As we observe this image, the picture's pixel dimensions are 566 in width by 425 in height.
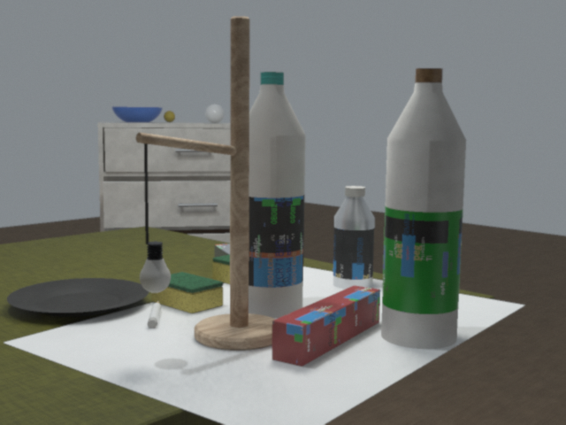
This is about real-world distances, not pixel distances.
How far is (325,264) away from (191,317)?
38.5cm

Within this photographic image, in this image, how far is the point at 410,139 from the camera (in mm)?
776

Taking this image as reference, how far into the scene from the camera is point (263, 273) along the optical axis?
2.974 ft

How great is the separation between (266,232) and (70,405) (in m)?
0.344

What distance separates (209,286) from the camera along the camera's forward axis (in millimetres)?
943

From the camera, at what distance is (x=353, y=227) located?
1.054 metres

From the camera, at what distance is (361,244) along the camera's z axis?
105.8 cm

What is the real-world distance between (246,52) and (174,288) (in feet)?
1.101

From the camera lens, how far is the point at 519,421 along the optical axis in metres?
2.052

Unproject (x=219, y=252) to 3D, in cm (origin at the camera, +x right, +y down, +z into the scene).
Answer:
(-11.0, 7.0, 123.8)

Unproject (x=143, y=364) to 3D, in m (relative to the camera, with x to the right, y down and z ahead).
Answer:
(-0.145, 0.158, 0.742)

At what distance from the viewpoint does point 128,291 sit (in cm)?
99.6

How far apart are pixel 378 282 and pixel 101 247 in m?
0.563

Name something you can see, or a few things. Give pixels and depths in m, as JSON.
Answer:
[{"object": "plate", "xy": [77, 296], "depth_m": 0.995}, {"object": "box", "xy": [325, 325], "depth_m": 0.774}, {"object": "bottle", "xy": [354, 241], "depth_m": 1.056}]

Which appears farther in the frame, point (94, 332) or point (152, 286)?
point (94, 332)

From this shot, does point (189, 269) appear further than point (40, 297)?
Yes

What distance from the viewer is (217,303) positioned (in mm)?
957

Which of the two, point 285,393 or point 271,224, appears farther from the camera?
point 271,224
